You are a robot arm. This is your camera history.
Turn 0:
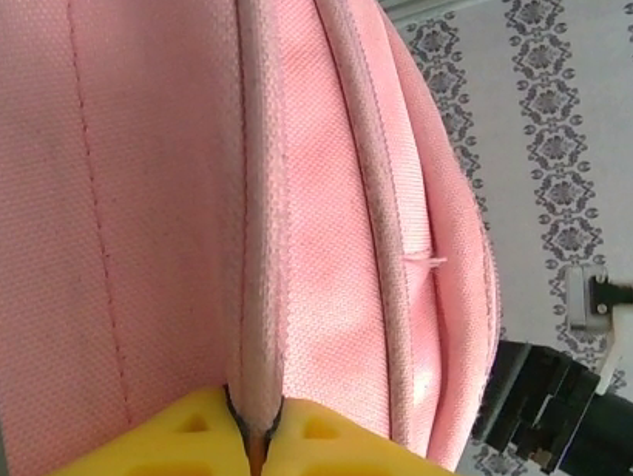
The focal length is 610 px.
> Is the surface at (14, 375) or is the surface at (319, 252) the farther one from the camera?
surface at (319, 252)
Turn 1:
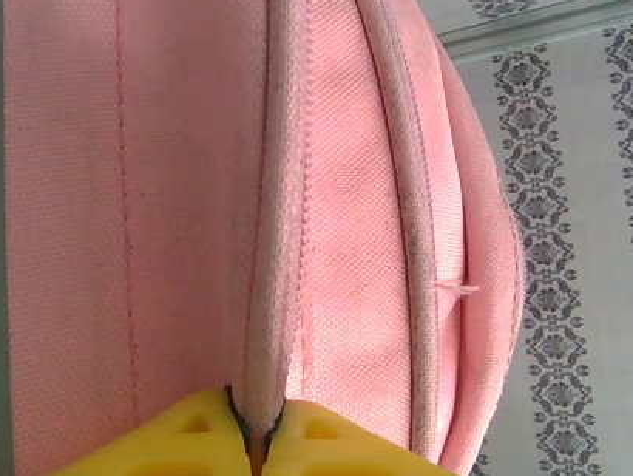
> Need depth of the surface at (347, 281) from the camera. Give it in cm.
11.7
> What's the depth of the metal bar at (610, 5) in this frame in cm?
76.8
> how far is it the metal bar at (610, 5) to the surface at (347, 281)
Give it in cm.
79.7
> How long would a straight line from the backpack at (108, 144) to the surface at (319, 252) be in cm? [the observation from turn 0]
4.2
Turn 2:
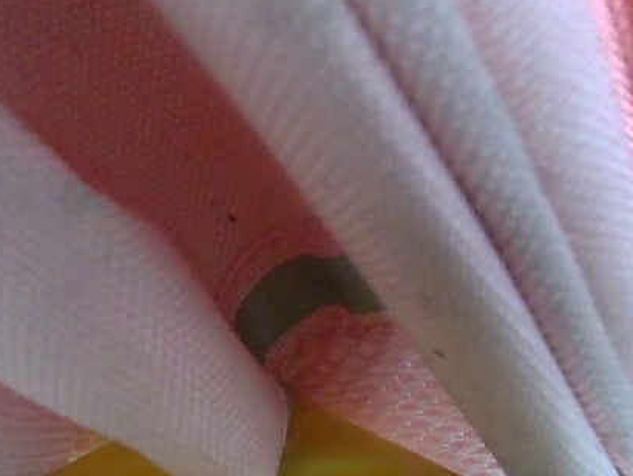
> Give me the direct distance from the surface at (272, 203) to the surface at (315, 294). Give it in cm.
1.3
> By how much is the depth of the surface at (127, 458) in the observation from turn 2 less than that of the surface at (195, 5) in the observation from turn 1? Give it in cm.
2.5
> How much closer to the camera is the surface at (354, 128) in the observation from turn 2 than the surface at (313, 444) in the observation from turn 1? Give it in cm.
2.3
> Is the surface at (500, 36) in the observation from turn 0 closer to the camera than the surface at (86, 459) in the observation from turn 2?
No.
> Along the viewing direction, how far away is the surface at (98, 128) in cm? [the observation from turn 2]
6.7
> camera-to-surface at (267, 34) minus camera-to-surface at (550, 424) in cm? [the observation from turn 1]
-72.2
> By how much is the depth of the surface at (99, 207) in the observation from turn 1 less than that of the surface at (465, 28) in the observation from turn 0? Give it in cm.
75.5
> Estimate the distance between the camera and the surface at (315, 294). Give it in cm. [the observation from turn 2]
7.9
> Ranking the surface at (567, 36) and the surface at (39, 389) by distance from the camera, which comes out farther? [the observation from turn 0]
surface at (567, 36)
